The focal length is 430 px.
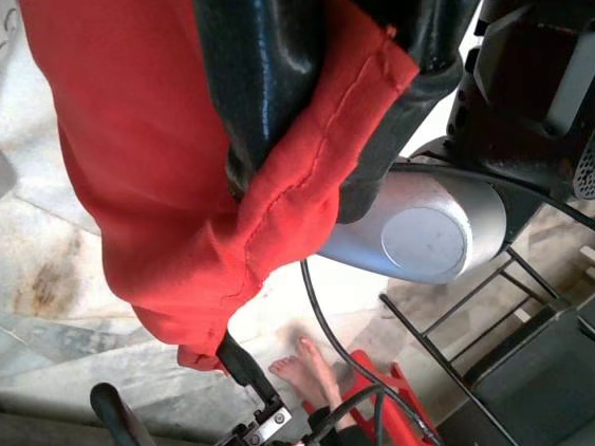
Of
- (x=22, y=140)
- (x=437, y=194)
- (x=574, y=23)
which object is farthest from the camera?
(x=22, y=140)

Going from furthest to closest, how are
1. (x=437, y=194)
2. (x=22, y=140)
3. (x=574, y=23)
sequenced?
(x=22, y=140) > (x=437, y=194) > (x=574, y=23)

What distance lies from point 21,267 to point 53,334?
22.9 cm

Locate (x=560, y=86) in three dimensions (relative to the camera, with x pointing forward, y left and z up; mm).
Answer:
(213, -128, 67)

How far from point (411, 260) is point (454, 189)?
0.057 metres

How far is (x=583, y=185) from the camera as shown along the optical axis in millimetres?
238

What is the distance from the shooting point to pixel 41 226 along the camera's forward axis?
2.998 feet

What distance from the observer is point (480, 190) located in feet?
0.936

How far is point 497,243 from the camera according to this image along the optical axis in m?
0.299

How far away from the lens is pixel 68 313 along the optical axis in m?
1.063

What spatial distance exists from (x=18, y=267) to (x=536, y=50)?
104.9 cm

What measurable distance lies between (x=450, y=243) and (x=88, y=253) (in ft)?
3.084

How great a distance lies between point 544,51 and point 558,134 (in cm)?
4.3

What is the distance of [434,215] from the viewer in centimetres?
27.9

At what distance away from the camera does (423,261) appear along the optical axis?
30.0cm

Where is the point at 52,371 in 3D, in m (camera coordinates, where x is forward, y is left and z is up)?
(1.132, 0.664, -0.402)

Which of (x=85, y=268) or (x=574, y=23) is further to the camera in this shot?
(x=85, y=268)

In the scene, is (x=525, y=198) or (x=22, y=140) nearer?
(x=525, y=198)

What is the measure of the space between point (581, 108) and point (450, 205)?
0.086 meters

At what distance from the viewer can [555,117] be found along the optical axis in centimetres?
22.2

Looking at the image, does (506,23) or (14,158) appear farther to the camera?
(14,158)

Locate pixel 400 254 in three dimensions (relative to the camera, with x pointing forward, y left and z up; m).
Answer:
(0.304, -0.072, -0.022)

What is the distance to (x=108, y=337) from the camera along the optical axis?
116.9 centimetres
